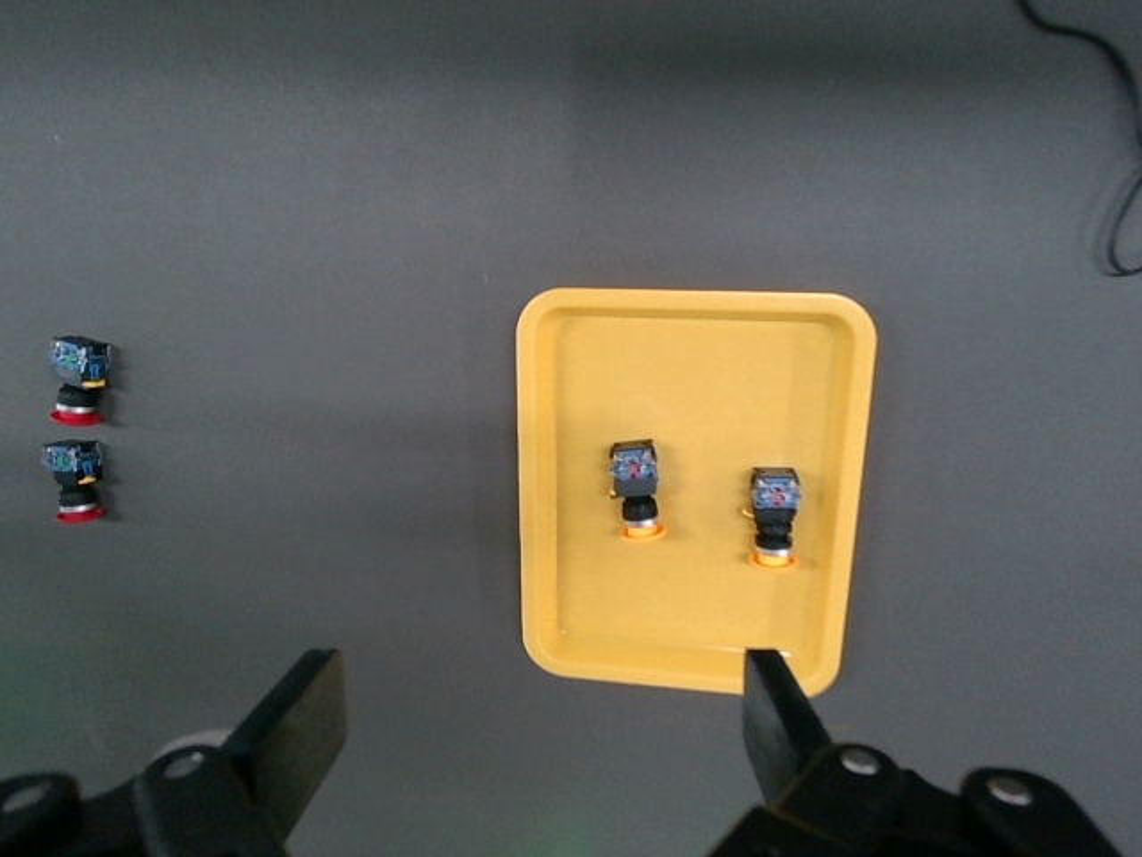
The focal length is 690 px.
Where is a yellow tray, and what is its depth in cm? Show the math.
Location: (743, 382)
Endpoints: (689, 687), (697, 291)
Apparent span = sqrt((697 - 689)^2 + (687 - 291)^2) = 396 px
Actual span: about 33.3 cm
Distance from the camera = focal length * actual span / apparent span = 690 * 33.3 / 396 = 58.0 cm
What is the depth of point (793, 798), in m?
0.097
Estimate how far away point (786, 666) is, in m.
0.135
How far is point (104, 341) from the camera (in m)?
0.637
